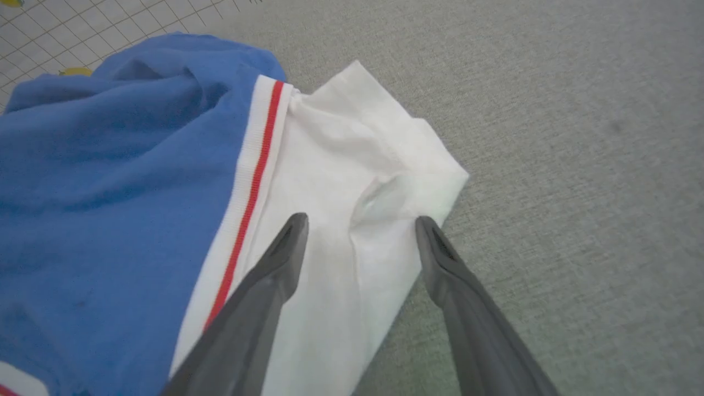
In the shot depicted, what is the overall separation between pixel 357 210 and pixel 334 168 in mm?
29

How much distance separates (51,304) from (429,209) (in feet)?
0.581

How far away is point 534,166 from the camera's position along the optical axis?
0.114m

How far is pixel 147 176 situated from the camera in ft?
0.444

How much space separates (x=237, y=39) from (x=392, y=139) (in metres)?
0.197

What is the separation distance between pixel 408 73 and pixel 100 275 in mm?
188

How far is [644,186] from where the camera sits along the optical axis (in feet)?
0.334

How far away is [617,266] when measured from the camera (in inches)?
3.63

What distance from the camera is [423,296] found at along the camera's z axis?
102mm

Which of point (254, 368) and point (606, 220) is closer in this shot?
point (254, 368)

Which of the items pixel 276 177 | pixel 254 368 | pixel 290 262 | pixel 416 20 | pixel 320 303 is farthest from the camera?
pixel 416 20

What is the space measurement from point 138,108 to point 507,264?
0.651ft

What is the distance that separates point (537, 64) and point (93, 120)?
0.246 meters

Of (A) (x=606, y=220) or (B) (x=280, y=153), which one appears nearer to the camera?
(A) (x=606, y=220)

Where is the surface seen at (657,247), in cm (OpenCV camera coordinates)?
(10.9, 1.8, 9.2)

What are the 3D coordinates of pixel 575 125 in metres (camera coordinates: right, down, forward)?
(0.100, -0.032, 0.119)

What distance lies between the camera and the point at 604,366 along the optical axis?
81 mm

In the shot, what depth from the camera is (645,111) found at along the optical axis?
0.379 feet

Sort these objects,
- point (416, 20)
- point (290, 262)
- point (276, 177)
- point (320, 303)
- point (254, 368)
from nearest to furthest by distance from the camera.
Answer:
point (254, 368), point (290, 262), point (320, 303), point (276, 177), point (416, 20)

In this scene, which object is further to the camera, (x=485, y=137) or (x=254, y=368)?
(x=485, y=137)

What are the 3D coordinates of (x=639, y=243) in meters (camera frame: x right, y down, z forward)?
(0.104, 0.017, 0.094)

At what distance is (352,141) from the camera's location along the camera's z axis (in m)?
0.129

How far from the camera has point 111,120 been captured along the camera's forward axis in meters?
0.150
